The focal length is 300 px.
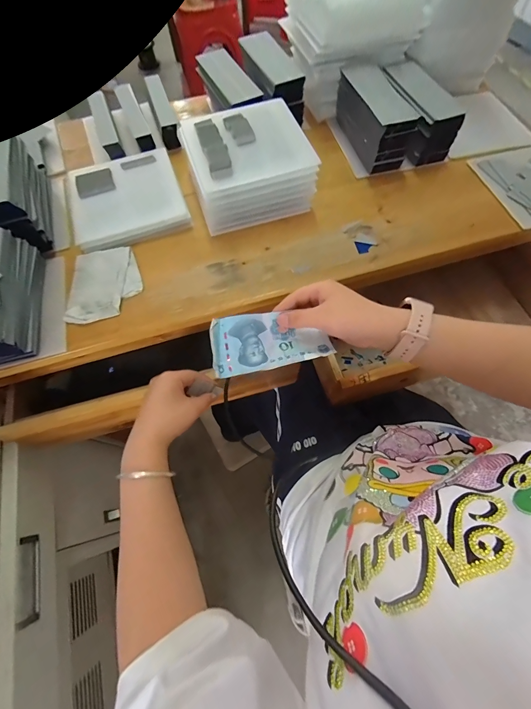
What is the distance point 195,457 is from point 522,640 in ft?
3.230

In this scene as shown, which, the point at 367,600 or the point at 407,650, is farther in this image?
the point at 367,600

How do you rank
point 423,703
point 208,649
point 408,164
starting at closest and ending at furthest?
point 423,703 < point 208,649 < point 408,164

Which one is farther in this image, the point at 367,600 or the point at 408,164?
the point at 408,164

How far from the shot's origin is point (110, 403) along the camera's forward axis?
1.347 ft

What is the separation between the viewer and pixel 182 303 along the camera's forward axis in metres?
0.408

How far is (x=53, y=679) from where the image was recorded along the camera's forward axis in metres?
0.415

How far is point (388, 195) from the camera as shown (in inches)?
18.58

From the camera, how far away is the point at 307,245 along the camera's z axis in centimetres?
44.1

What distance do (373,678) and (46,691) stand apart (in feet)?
1.653

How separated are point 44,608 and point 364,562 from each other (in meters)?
0.506

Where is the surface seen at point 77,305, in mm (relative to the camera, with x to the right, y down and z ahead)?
(-248, -64, 399)

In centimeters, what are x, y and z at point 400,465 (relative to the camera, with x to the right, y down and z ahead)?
(15.3, 12.5, 34.2)

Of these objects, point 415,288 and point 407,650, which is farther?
point 415,288

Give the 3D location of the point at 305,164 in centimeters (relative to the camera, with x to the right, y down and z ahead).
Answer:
(5.2, -25.1, 40.0)

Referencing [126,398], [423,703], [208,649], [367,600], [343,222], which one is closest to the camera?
[423,703]

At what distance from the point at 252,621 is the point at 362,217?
104.1 centimetres

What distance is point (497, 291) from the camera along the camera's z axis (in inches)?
23.07

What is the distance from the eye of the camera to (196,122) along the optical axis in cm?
43.7

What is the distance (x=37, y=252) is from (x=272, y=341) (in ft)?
1.134

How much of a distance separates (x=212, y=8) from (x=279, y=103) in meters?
1.636

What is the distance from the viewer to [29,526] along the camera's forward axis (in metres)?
0.454

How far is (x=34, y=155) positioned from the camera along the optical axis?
0.510 m
